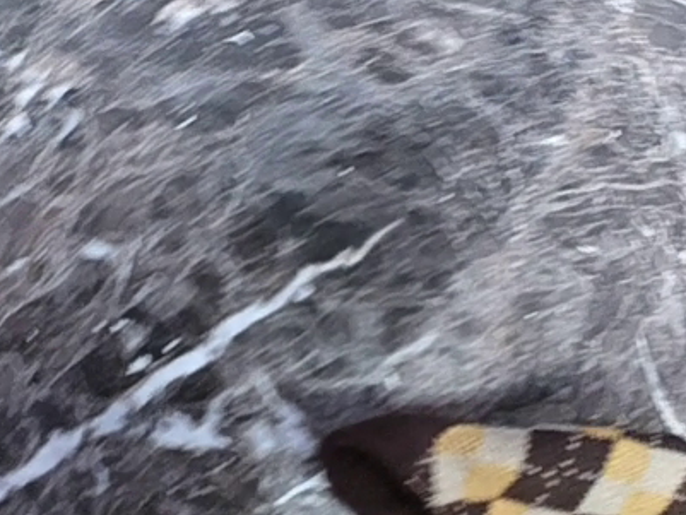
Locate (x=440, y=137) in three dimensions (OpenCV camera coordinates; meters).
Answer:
(0.032, -0.039, 0.187)

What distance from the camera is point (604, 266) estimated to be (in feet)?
0.63

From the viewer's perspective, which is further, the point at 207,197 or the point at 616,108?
the point at 616,108

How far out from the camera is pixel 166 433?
14.7cm

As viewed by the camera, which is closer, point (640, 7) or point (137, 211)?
point (137, 211)

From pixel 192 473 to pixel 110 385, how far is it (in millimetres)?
32

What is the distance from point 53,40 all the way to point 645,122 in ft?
0.73

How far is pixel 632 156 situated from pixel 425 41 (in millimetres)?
92

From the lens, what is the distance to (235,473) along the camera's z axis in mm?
148

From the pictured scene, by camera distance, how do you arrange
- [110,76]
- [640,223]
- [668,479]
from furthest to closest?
[640,223], [110,76], [668,479]

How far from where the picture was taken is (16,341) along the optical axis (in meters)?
0.14

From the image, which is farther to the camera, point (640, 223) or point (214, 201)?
point (640, 223)

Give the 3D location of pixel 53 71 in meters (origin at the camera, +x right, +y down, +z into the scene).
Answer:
(-0.090, -0.058, 0.162)

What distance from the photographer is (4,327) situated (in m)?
0.14

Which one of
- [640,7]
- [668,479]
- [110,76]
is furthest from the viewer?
[640,7]

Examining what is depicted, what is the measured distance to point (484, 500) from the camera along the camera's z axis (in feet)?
0.46

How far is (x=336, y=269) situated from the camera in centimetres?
16.9

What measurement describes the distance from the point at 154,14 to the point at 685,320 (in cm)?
21.8

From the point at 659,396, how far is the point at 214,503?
153 millimetres

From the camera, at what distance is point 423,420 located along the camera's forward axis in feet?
0.53

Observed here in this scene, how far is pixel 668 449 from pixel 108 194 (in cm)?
17.2

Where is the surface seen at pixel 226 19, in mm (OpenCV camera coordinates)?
(-38, -78, 180)

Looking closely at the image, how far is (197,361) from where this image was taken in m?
0.15
